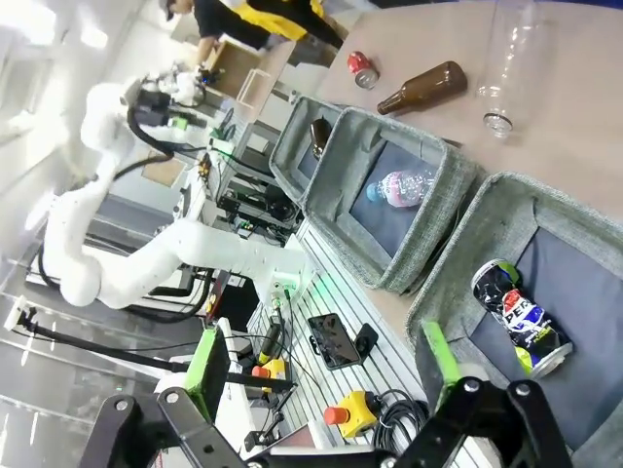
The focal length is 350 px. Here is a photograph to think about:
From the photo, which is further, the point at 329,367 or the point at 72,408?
the point at 72,408

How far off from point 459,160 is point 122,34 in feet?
17.168

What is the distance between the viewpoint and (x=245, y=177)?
2.549 metres

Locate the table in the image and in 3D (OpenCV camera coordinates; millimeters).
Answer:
(604, 117), at (350, -148, 299)

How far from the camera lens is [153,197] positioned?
5.589 metres

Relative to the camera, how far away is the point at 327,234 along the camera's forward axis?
612 millimetres

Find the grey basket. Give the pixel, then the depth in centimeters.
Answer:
(492, 195), 34.8 centimeters

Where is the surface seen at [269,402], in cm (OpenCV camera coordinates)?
(-12.8, 47.9, 97.4)

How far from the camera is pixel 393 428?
1.995ft

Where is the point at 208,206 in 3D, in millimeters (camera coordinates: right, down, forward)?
(-750, -253, 2482)

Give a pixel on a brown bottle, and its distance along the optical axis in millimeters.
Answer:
(423, 88), 544 millimeters

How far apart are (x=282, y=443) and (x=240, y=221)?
206.1 cm

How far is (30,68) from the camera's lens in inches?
88.15

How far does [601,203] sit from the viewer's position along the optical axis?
0.292 metres

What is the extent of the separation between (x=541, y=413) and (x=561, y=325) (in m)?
0.300

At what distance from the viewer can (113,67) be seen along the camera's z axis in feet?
13.543

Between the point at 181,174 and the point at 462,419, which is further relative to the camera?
the point at 181,174

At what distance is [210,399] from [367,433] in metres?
0.657

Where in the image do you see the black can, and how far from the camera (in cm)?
[521,316], 30.0 cm

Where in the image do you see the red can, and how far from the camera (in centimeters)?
[362, 68], 74.1 centimeters

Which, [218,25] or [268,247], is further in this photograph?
[218,25]

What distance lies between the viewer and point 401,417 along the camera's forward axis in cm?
59.4
